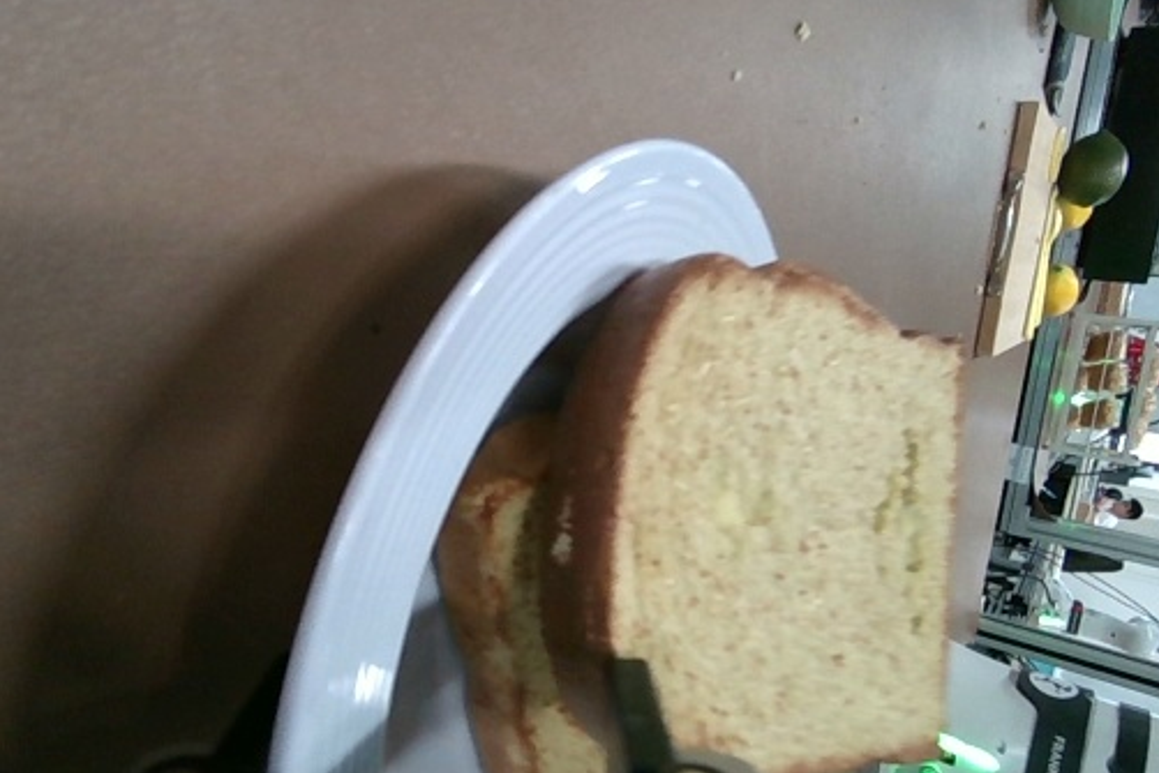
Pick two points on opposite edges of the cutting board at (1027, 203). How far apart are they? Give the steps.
Real size: about 24.8 cm
Opposite edges: (1004, 349), (1043, 105)
Size in pixels = sqrt((1043 - 1004)^2 + (349 - 105)^2) = 247 px
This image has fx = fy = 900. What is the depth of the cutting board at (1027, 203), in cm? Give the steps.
Distance = focal length * real size / size in pixels = 900 * 24.8 / 247 = 90.4 cm
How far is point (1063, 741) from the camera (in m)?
0.722
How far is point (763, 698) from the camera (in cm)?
18.1
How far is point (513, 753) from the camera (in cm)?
20.4
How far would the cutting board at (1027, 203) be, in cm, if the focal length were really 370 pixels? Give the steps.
Distance = focal length * real size / size in pixels = 370 * 24.8 / 247 = 37.1 cm
